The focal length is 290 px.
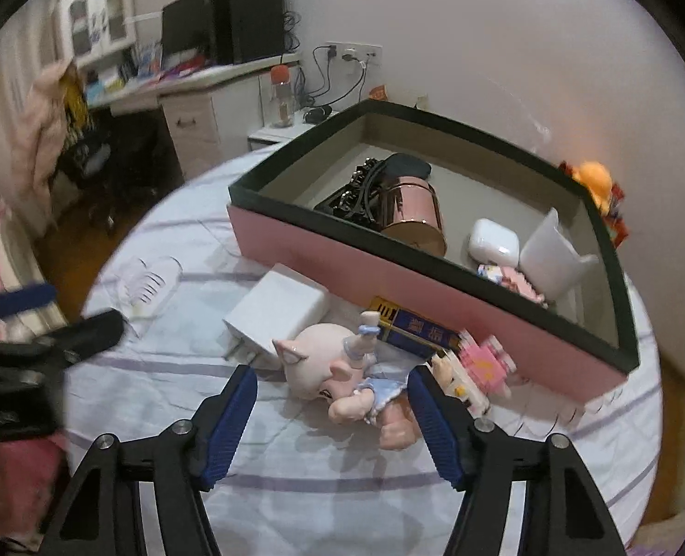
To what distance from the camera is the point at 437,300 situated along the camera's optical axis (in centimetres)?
14.6

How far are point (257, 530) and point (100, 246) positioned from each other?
1751mm

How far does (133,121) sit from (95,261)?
860 millimetres

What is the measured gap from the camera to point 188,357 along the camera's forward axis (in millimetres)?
148

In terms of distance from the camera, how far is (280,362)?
0.137m

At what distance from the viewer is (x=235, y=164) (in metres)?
0.289

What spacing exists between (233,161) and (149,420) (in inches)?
11.00

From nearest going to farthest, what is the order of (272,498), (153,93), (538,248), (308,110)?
(272,498) < (538,248) < (153,93) < (308,110)

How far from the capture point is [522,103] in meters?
0.738

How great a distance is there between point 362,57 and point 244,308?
3.914 feet

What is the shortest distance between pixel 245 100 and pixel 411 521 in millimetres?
1169

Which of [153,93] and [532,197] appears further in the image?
[153,93]

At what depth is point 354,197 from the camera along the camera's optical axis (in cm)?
20.3

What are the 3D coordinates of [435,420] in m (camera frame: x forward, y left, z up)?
(0.081, -0.031, -0.046)

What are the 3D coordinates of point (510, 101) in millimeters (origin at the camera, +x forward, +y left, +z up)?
(758, -617, 657)

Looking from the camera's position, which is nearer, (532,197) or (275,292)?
(275,292)

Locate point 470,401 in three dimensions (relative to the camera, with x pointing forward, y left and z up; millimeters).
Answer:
(120, -64, -59)

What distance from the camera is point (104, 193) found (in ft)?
4.331

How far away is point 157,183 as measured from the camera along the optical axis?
4.791 feet

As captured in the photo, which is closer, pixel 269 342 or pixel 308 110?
pixel 269 342

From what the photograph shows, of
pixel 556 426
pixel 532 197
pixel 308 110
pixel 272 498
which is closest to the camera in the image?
pixel 272 498

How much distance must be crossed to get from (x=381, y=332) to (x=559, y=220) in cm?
27.8

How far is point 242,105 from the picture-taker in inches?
34.36
